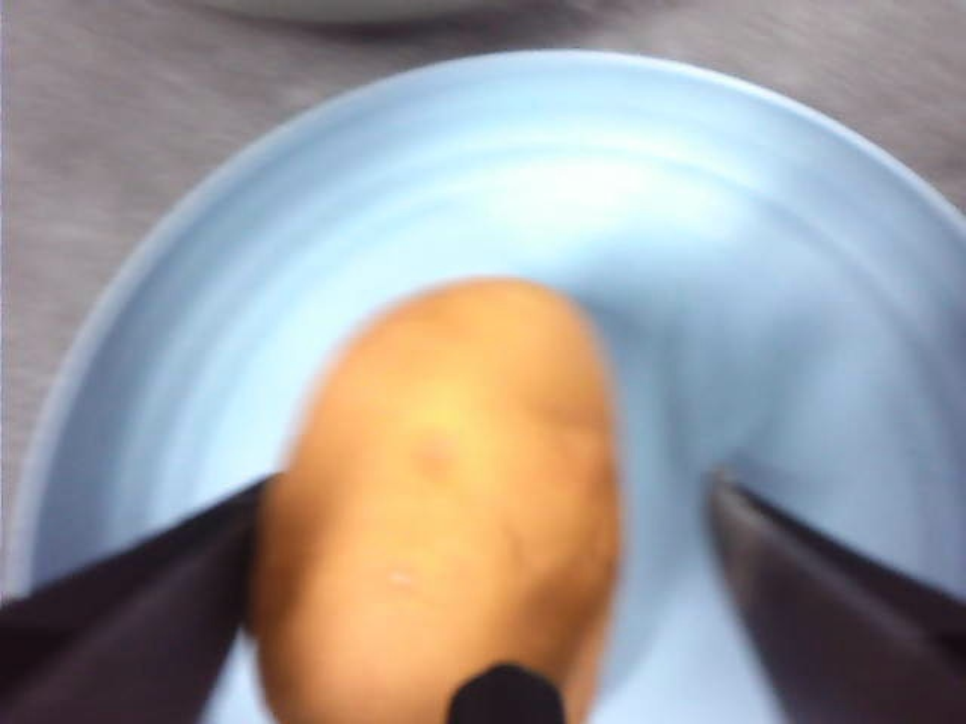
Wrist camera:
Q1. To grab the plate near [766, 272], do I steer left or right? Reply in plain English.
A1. For alignment with the plate near [766, 272], the direction of travel is right.

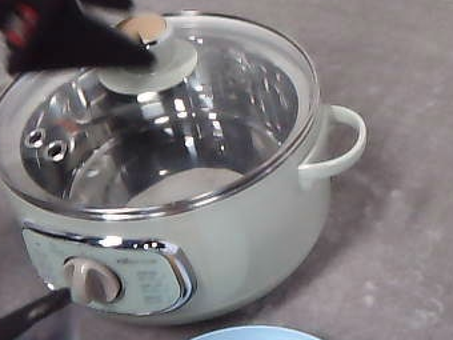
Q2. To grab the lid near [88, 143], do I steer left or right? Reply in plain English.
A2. For alignment with the lid near [88, 143], the direction of travel is left.

